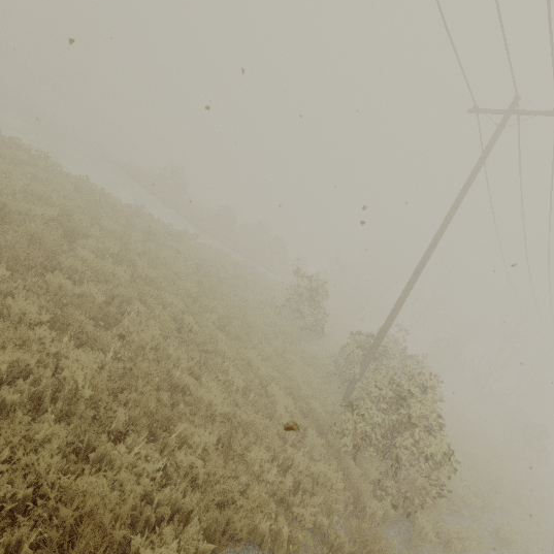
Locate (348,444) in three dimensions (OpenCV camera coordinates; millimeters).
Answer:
(1623, 3809, 7432)

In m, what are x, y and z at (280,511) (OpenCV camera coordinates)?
(0.05, 3.64, 5.07)

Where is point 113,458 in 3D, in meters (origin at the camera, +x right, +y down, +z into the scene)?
(-2.02, 2.26, 4.10)

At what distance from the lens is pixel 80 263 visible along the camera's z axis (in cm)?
761

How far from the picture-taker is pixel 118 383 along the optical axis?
5.19m

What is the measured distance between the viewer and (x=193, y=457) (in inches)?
176

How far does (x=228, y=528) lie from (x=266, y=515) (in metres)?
0.80

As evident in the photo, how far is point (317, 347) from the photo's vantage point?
14.4 meters

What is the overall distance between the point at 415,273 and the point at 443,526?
7.28 metres

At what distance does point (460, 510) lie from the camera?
9407 millimetres

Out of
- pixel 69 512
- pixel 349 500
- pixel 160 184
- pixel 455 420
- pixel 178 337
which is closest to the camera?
pixel 69 512

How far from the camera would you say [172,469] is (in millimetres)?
4613

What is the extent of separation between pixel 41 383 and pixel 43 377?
19 cm

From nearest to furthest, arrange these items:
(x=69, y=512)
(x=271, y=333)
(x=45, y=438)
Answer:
(x=69, y=512) → (x=45, y=438) → (x=271, y=333)

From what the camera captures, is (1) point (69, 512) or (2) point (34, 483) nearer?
(1) point (69, 512)

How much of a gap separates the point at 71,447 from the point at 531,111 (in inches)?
607

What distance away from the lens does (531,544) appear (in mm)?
11058

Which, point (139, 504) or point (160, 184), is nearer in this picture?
point (139, 504)

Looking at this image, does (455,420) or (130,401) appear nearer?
(130,401)

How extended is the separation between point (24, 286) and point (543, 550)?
56.5 ft

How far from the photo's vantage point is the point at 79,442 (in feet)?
13.7

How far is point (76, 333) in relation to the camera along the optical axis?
589 cm
